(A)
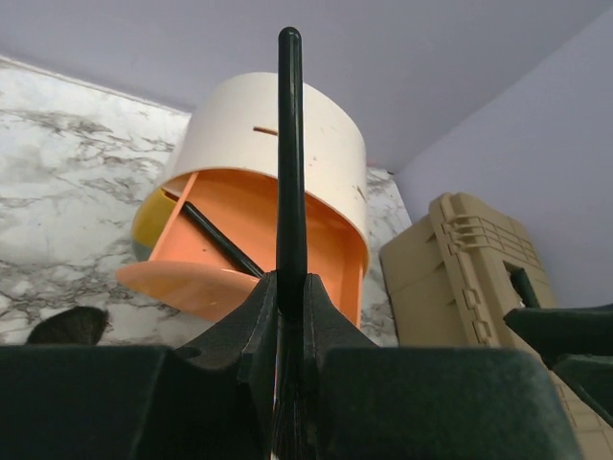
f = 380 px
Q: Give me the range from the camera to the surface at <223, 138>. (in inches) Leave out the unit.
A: 12.7
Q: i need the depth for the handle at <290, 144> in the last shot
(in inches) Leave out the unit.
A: 5.3
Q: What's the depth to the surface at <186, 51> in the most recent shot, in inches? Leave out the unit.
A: 21.3
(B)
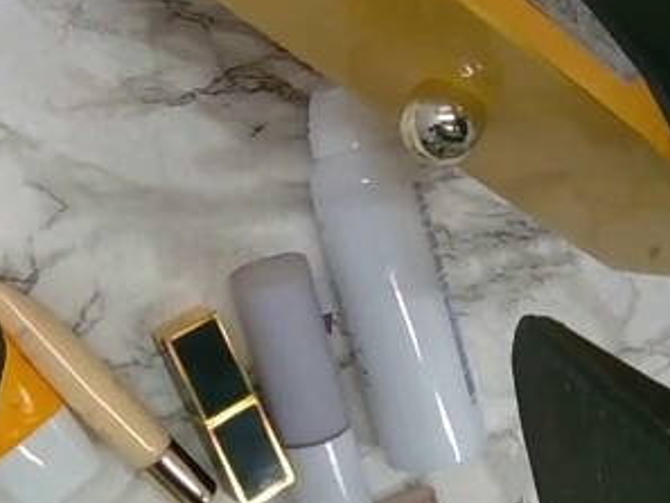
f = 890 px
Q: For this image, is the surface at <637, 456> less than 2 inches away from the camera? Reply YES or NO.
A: NO
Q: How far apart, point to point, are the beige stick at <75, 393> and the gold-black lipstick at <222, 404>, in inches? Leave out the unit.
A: 2.1
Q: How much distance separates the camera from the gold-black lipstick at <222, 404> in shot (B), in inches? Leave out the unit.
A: 13.1
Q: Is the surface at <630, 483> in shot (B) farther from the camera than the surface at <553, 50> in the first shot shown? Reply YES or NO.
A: NO
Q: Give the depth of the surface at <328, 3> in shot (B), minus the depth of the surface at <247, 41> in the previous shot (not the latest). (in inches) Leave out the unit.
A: -13.0
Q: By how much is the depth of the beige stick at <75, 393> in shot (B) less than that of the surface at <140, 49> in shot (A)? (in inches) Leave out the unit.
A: 8.1
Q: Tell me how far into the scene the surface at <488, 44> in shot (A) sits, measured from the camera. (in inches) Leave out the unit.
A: 26.3
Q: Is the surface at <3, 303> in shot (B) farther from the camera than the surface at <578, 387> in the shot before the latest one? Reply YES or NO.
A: YES
